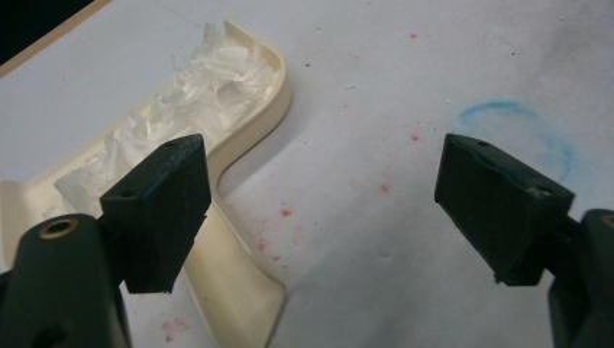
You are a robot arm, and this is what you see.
Prompt: Depth to the dustpan @ (x=246, y=137), please.
Response: ~6.3 in

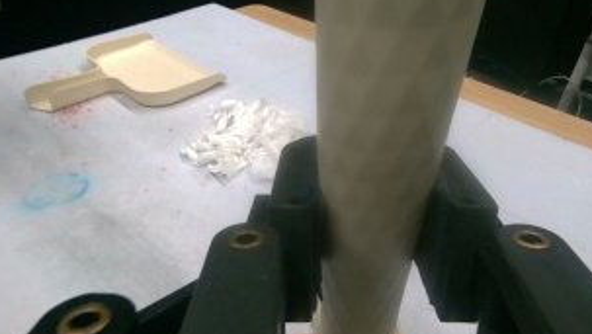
Prompt: Depth to the brush handle @ (x=395, y=102), please.
Response: ~2.5 in

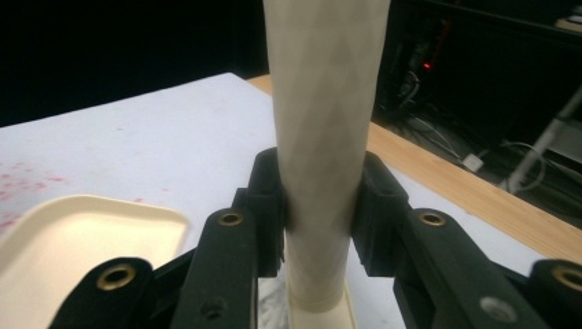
Prompt: Depth to the cream brush handle @ (x=323, y=124), please.
Response: ~2.6 in

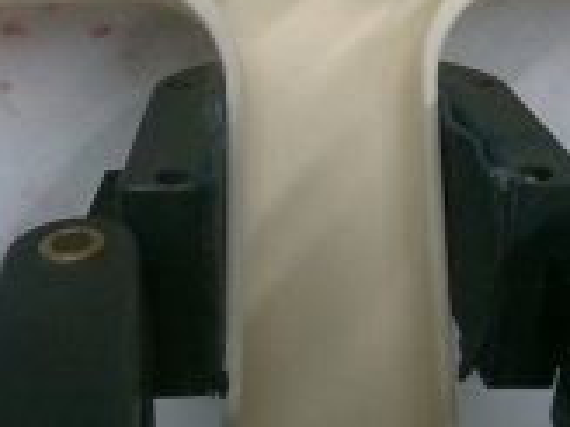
Prompt: Depth to the point at (x=505, y=376), please.
Response: ~3.2 in

